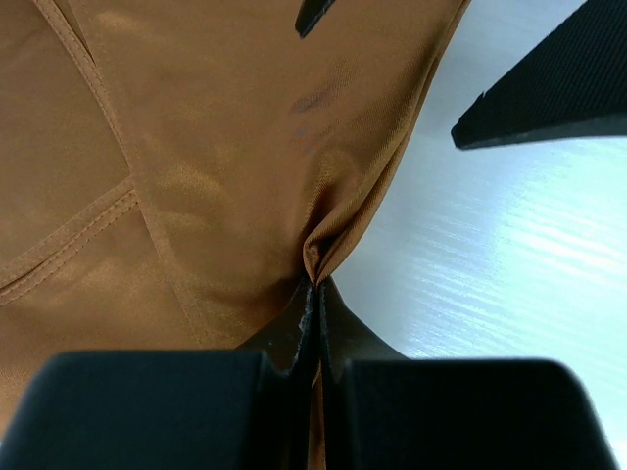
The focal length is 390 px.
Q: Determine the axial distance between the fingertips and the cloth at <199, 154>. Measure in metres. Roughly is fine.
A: 0.05 metres
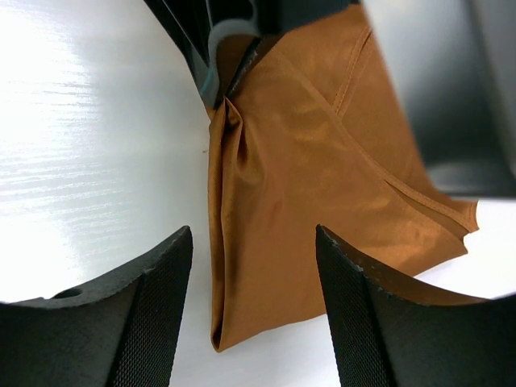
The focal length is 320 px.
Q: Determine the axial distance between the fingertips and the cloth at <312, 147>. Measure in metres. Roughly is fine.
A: 0.08 metres
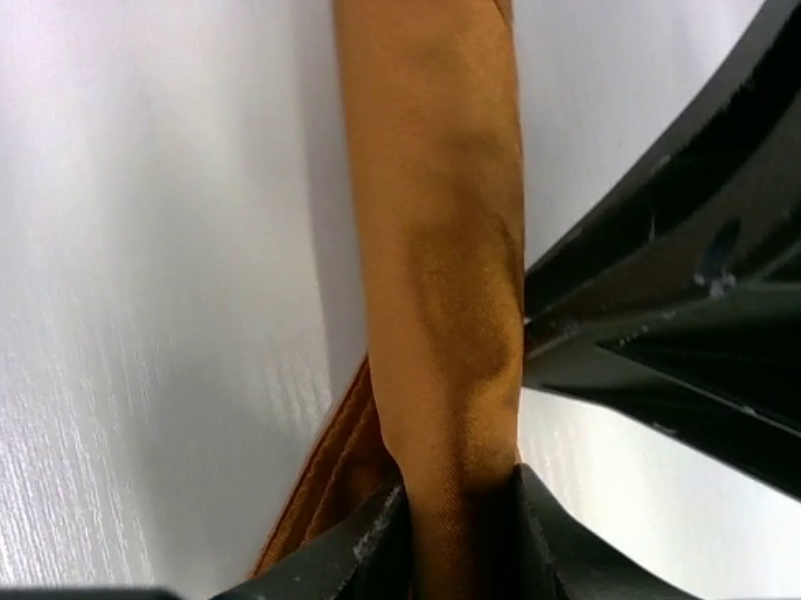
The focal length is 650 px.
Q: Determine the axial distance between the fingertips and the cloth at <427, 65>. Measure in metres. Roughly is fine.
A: 0.05 metres
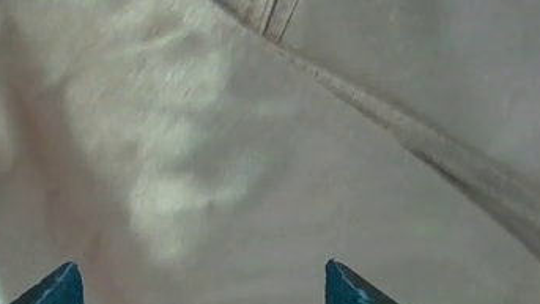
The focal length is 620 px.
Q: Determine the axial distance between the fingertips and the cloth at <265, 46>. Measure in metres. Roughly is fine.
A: 0.06 metres
